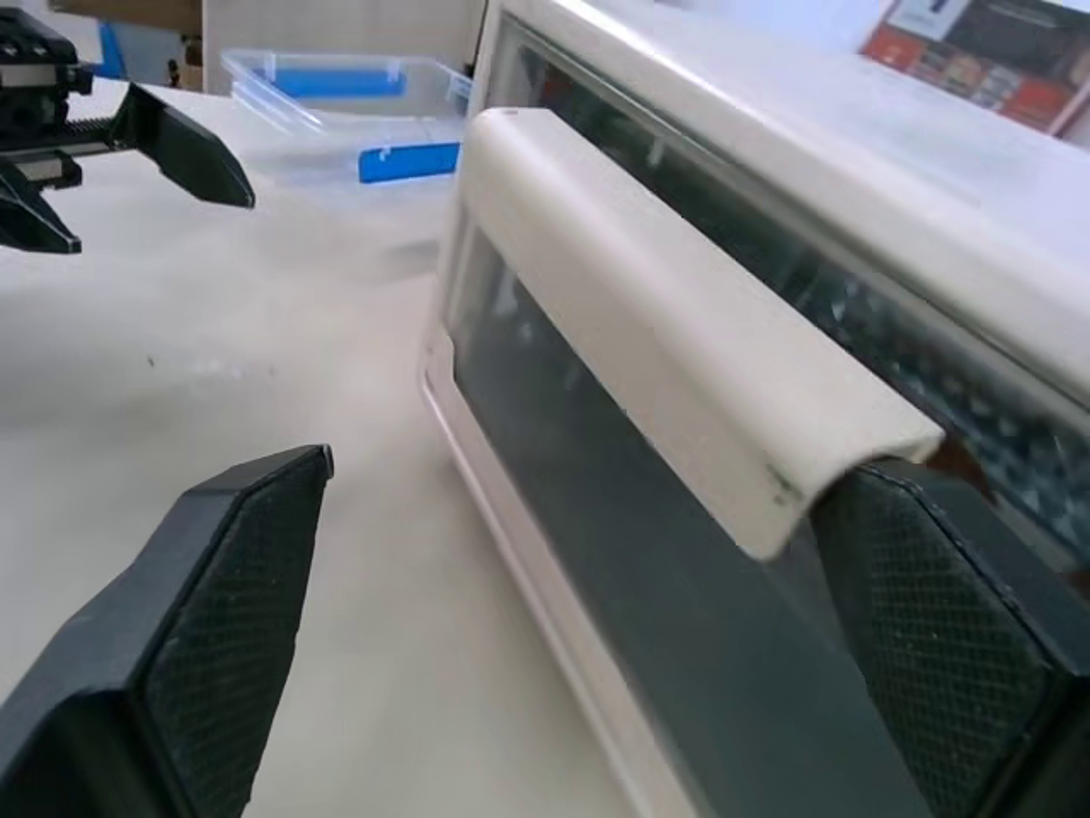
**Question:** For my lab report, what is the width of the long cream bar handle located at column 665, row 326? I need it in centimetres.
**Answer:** Around 3.3 cm

